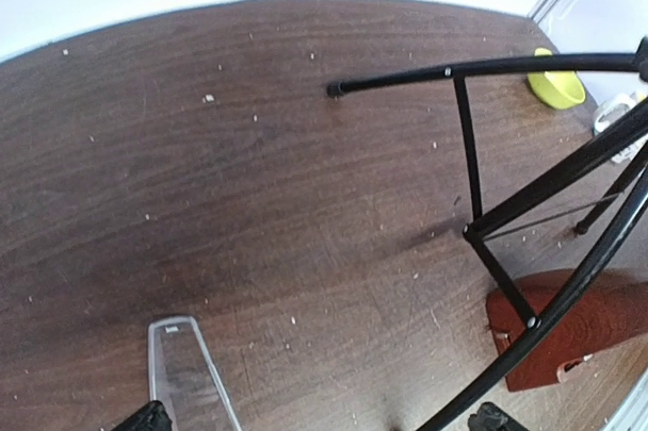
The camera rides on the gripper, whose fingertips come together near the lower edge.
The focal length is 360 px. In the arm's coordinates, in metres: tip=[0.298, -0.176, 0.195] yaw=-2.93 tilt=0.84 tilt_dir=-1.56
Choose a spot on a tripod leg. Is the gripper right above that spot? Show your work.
Tripod leg: pixel (590, 216)
Going straight down, the gripper lands at: (269, 398)
Gap right in the image ≈ 0.368 m
Gap up in the image ≈ 0.181 m
Image right, in the arm's axes = (cos(yaw), sin(yaw)) = (cos(-2.93), sin(-2.93)) = (-0.978, -0.210)
Image up, in the arm's axes = (-sin(yaw), cos(yaw)) = (0.210, -0.978)
Move = gap right * image right + gap up * image up = 0.368 * (-0.978, -0.210) + 0.181 * (0.210, -0.978) = (-0.322, -0.254) m
Goal = tip + move = (0.298, -0.176) + (-0.322, -0.254) = (-0.024, -0.430) m
Length of the move = sqrt((-0.322)^2 + (-0.254)^2) = 0.410 m
Lined up (within 0.02 m)? 0.410 >= 0.02, so no
